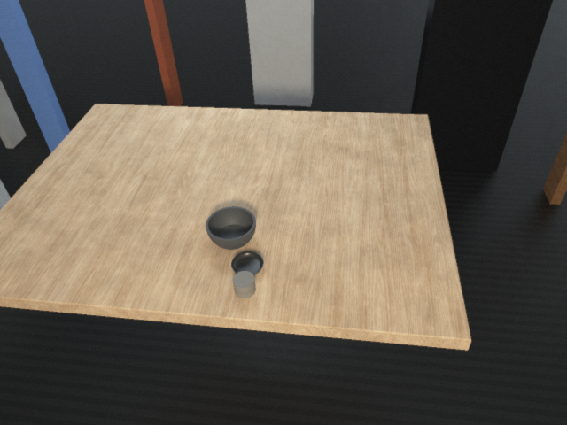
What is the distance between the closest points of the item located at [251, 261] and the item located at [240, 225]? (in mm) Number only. 14
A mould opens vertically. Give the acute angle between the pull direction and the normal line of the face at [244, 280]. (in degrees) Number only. 0
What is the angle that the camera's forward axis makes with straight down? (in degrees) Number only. 49
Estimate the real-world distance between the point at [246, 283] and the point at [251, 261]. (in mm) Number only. 80
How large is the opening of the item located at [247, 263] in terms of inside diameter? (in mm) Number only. 58
